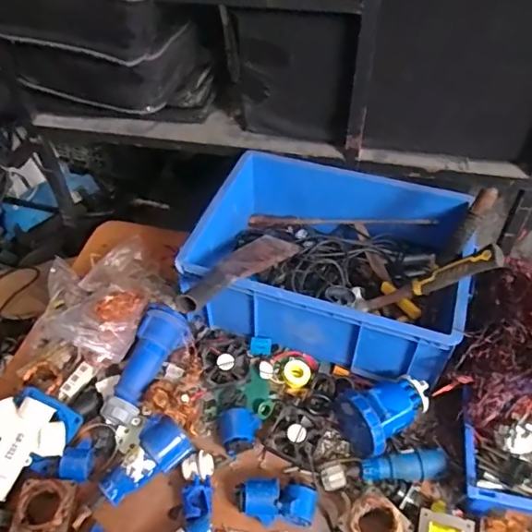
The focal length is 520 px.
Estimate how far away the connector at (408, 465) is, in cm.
79.8
